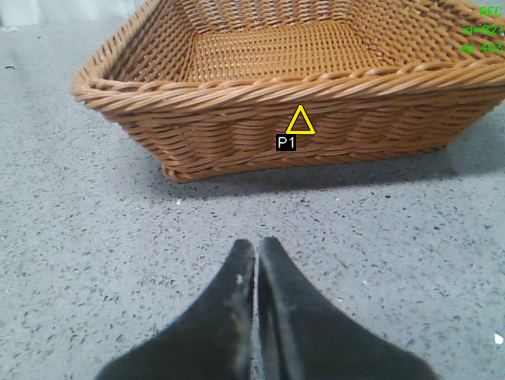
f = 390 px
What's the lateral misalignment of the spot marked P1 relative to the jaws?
2.5cm right
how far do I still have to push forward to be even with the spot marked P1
about 9.4cm
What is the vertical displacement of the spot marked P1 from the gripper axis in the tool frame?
2.9cm up
